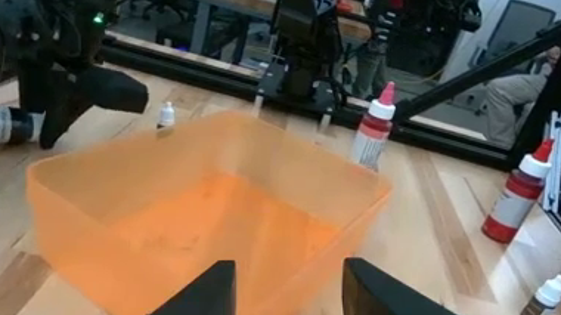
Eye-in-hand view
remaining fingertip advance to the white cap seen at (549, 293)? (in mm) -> That'd be 254 mm.
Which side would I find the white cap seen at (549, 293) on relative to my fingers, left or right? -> I'd say right.
